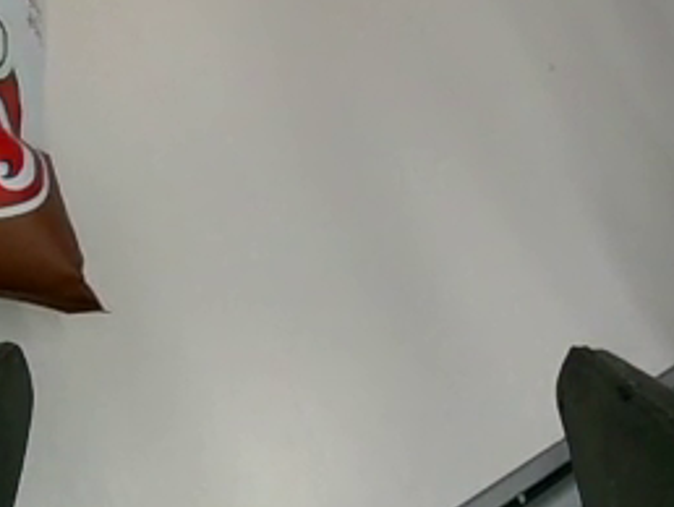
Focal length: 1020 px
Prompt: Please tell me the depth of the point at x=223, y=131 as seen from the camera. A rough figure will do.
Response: 47 cm.

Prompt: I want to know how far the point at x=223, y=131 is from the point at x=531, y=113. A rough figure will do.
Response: 20 cm.

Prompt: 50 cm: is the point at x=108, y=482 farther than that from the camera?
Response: No.

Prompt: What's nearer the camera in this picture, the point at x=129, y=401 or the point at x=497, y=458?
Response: The point at x=129, y=401.

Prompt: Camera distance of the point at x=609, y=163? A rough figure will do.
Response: 61 cm.

